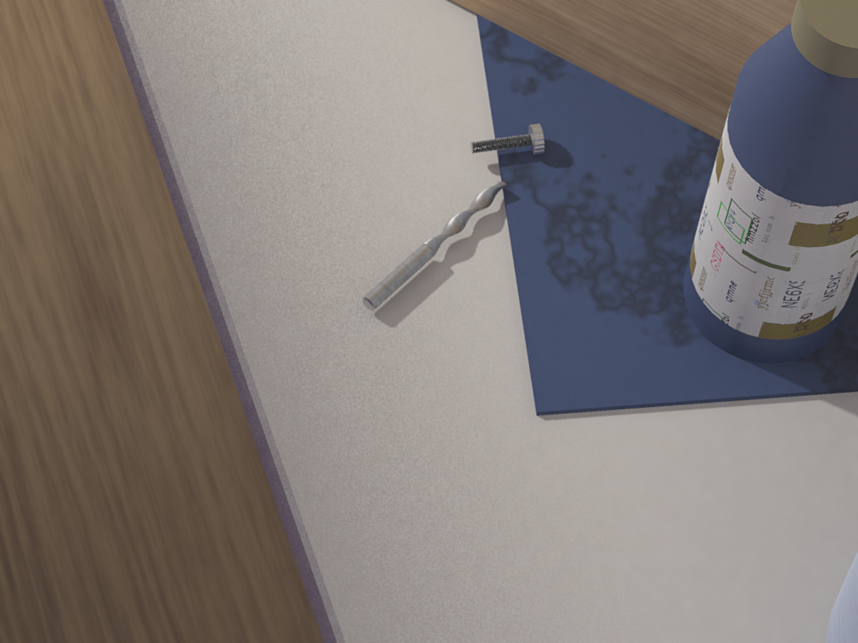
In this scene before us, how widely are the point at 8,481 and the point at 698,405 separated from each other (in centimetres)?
85.5

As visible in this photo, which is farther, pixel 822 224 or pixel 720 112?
pixel 720 112

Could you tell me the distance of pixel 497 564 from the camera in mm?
762

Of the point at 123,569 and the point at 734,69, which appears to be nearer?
the point at 734,69

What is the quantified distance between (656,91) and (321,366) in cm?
14.4

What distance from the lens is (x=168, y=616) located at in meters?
1.537

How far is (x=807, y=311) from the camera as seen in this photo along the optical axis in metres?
0.773

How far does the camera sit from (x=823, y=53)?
68.0 centimetres

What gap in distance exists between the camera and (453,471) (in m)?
0.777

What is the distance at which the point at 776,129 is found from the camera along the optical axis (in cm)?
70.6

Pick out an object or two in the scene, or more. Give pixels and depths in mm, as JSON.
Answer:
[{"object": "bolt", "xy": [513, 141], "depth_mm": 827}]

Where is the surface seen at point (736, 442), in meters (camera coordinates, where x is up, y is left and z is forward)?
(-0.036, -0.092, 0.787)

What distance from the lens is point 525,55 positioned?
851 millimetres

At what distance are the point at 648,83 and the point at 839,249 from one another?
0.382 feet

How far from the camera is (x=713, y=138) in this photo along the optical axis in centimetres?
83.9

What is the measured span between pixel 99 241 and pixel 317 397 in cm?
89.8

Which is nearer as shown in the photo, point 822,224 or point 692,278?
point 822,224

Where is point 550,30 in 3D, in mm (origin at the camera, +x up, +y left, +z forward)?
(94, -39, 843)
